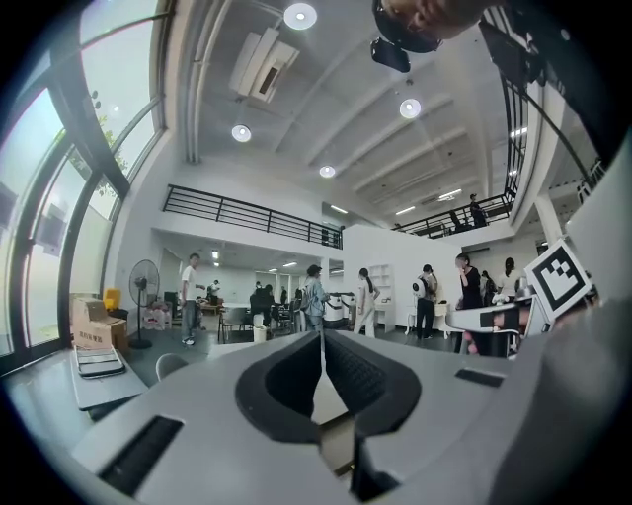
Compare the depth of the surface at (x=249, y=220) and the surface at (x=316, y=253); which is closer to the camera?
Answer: surface at (x=249, y=220)
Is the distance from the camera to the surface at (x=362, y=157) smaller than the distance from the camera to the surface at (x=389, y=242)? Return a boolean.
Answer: false
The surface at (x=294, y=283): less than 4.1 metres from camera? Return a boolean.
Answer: false
